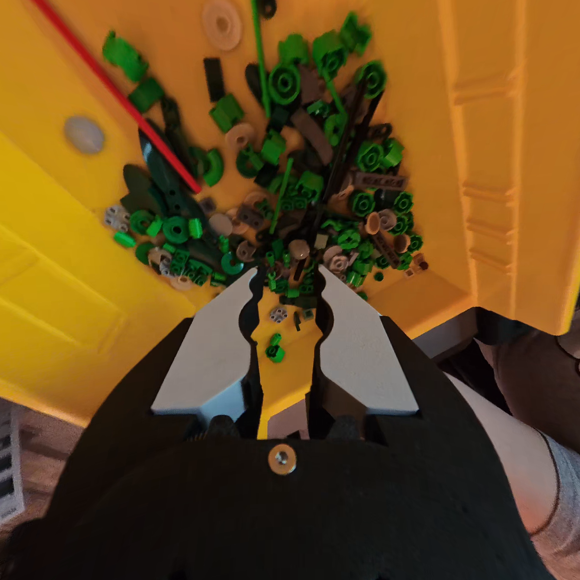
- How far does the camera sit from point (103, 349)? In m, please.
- Point (103, 349) sits about 0.113 m away.
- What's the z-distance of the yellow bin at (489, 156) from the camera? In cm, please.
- The depth is 11.2 cm.
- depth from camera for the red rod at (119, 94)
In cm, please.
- 11.5 cm or so.
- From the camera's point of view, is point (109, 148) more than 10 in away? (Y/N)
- N.
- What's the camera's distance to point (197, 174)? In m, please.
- Maybe 0.142 m.
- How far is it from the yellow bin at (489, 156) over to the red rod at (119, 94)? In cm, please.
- It's about 17.5 cm.
